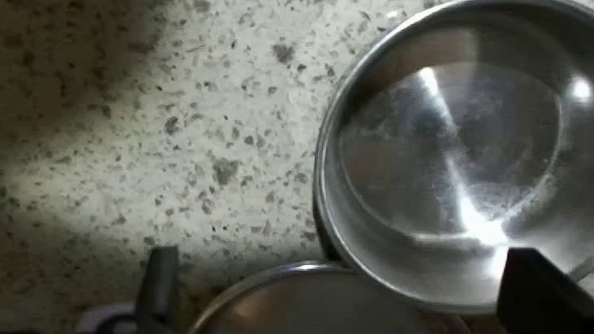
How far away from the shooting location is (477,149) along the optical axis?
0.815 ft

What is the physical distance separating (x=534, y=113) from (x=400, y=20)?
0.064 metres

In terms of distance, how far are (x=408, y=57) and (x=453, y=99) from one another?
25 mm

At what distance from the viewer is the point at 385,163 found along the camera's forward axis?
0.813 ft

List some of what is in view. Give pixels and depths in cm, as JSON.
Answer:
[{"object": "bowl", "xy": [489, 145], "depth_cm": 24.8}, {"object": "dish", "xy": [303, 331], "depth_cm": 25.6}]

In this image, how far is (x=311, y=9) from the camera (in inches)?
9.00

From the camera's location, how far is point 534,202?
10.07 inches

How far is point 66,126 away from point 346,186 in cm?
11.8

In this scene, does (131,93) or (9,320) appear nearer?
(131,93)

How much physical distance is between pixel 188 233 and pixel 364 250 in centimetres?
7.5

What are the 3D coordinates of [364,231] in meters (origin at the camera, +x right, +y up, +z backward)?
(0.027, -0.027, -0.248)

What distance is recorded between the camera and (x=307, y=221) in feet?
0.834

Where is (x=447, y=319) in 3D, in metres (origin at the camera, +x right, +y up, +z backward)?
(0.064, -0.065, -0.261)

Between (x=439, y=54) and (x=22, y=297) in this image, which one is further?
(x=22, y=297)

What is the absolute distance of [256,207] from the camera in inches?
9.87

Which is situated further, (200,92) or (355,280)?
(355,280)

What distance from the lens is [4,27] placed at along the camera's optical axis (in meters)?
0.224

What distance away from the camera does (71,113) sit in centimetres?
23.5
